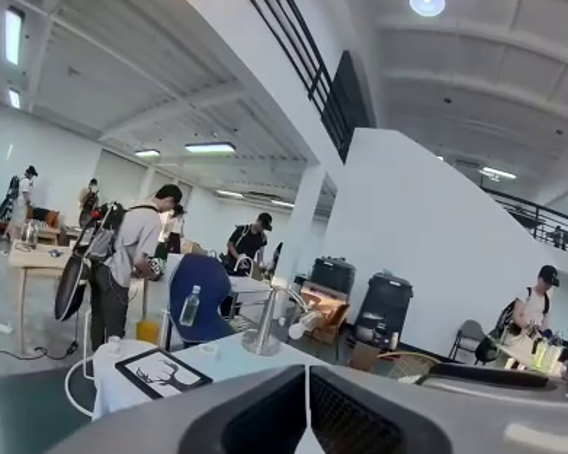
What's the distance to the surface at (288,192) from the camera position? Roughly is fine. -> Seen from the camera, the surface at (288,192) lies at a depth of 5.1m.
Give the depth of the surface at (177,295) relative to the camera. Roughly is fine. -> The camera sees the surface at (177,295) at a depth of 1.2m.
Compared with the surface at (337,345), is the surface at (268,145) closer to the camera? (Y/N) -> N
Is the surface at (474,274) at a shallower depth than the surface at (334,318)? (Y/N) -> N
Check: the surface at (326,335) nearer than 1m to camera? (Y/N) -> N
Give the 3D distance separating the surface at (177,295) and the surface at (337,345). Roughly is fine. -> A straight line from the surface at (177,295) to the surface at (337,345) would be 1.9m long.
